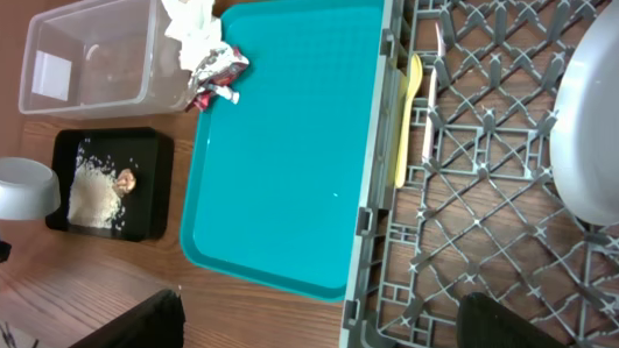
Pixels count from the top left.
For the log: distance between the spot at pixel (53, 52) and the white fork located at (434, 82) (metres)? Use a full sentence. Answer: The distance of the spot at pixel (53, 52) from the white fork located at (434, 82) is about 0.710 metres.
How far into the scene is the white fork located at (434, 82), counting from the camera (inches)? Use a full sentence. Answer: From where the picture was taken, the white fork located at (434, 82) is about 16.7 inches away.
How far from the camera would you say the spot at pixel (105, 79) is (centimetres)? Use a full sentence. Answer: Along the camera's viewing axis, the spot at pixel (105, 79) is 74.1 centimetres out.
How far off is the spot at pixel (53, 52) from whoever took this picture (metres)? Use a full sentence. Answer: Looking through the camera, the spot at pixel (53, 52) is about 0.726 metres away.
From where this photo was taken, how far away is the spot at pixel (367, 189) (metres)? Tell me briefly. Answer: The depth of the spot at pixel (367, 189) is 0.385 metres.
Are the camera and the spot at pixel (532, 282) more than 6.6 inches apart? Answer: yes
